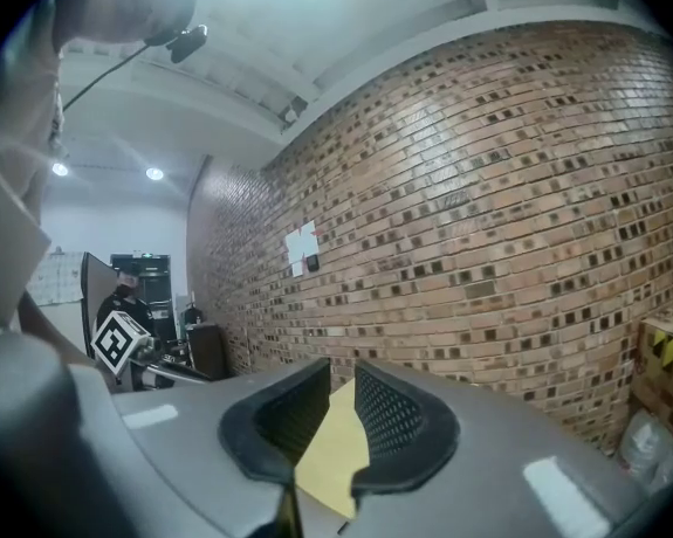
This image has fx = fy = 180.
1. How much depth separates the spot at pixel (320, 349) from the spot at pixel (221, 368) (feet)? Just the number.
3.4
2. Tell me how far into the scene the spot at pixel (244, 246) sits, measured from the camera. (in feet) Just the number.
5.6
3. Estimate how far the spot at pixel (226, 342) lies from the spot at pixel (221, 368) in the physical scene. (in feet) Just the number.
1.3
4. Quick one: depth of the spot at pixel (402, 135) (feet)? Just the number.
2.4
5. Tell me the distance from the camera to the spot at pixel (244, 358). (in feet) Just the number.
6.0
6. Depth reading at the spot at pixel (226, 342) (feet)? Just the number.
7.2
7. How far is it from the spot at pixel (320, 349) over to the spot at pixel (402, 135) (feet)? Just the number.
4.2
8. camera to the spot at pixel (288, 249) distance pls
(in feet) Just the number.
4.1
